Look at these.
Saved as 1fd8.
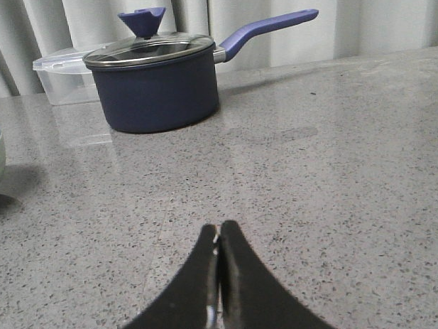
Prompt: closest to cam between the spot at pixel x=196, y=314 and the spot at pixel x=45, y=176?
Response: spot at pixel x=196, y=314

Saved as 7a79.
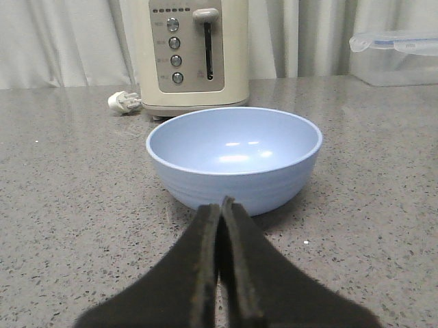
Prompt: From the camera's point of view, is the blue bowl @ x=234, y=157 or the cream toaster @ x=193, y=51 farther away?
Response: cream toaster

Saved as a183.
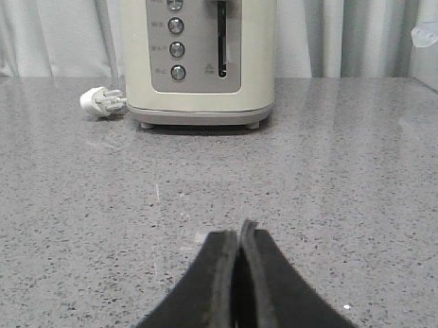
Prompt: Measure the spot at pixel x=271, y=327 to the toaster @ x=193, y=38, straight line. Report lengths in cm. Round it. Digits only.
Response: 36

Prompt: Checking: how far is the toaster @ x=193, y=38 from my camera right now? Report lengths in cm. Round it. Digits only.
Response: 41

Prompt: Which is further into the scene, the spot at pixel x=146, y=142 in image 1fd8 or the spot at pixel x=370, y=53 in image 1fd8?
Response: spot at pixel x=370, y=53 in image 1fd8

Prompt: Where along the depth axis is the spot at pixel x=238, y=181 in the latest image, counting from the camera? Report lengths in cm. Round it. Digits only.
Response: 36

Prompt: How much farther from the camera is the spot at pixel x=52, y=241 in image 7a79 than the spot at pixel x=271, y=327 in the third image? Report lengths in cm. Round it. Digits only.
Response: 17

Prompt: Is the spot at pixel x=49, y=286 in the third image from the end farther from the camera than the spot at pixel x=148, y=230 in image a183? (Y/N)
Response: N

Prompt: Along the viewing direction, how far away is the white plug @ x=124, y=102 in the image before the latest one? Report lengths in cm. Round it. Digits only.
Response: 49

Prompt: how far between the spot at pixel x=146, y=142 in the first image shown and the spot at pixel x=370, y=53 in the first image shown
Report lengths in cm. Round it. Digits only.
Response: 50

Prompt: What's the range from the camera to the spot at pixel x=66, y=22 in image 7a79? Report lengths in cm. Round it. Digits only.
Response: 63

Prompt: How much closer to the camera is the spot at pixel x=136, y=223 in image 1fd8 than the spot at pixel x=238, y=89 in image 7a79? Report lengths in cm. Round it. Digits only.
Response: 16

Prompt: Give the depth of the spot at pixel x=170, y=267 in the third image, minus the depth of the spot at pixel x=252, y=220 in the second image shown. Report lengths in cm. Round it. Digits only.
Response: 16

